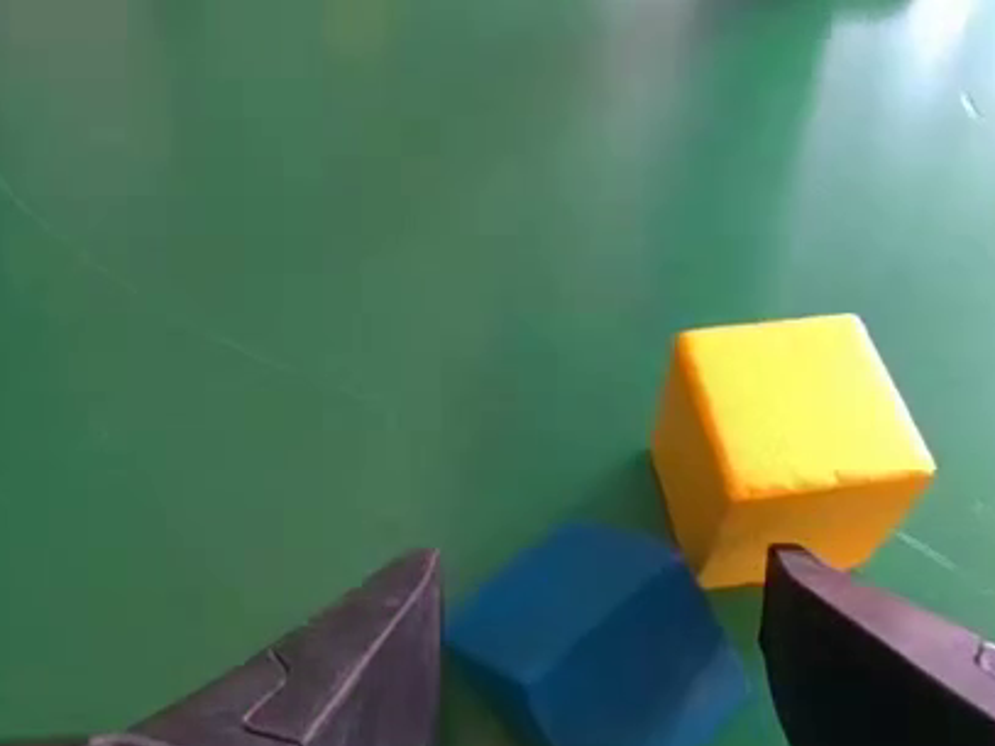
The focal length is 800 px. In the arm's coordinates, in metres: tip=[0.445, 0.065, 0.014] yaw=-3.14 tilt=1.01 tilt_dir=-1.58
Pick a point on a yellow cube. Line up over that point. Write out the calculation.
Yellow cube: pixel (793, 436)
Where the gripper would land: (618, 577)
Error right in the image ~ 0.023 m
Error up in the image ~ 0.014 m
Image right, in the arm's axes = (cos(yaw), sin(yaw)) = (cos(-3.14), sin(-3.14)) = (-1.000, -0.002)
Image up, in the arm's axes = (-sin(yaw), cos(yaw)) = (0.002, -1.000)
Move = error right * image right + error up * image up = 0.023 * (-1.000, -0.002) + 0.014 * (0.002, -1.000) = (-0.023, -0.014) m
New position = tip + move = (0.445, 0.065) + (-0.023, -0.014) = (0.422, 0.051) m
Distance to move = sqrt((-0.023)**2 + (-0.014)**2) = 0.027 m
Lined up already (within 0.02 m)? 0.027 >= 0.02, so no
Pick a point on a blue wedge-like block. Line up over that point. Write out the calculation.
Blue wedge-like block: pixel (592, 661)
Where the gripper would land: (618, 577)
Error right in the image ~ -0.004 m
Error up in the image ~ -0.013 m
Image right, in the arm's axes = (cos(yaw), sin(yaw)) = (cos(-3.14), sin(-3.14)) = (-1.000, -0.002)
Image up, in the arm's axes = (-sin(yaw), cos(yaw)) = (0.002, -1.000)
Move = error right * image right + error up * image up = -0.004 * (-1.000, -0.002) + (-0.013) * (0.002, -1.000) = (0.004, 0.013) m
New position = tip + move = (0.445, 0.065) + (0.004, 0.013) = (0.449, 0.078) m
Distance to move = sqrt(0.004**2 + 0.013**2) = 0.014 m
Lined up already (within 0.02 m)? 0.014 < 0.02, so yes
